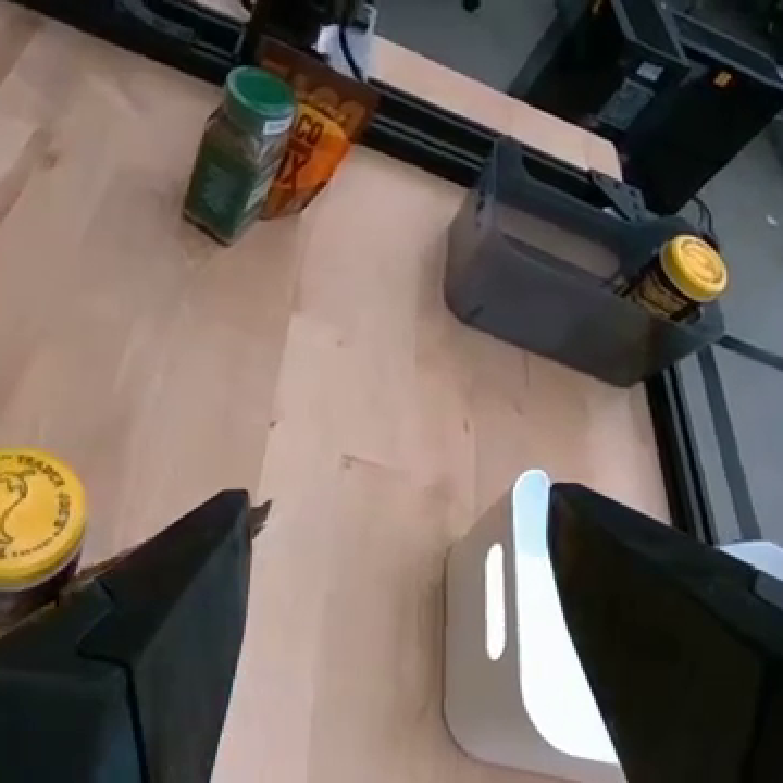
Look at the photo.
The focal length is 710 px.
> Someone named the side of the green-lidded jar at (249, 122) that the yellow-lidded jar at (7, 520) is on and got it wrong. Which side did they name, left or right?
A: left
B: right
B: right
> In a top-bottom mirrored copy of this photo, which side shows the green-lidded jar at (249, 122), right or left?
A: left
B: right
A: left
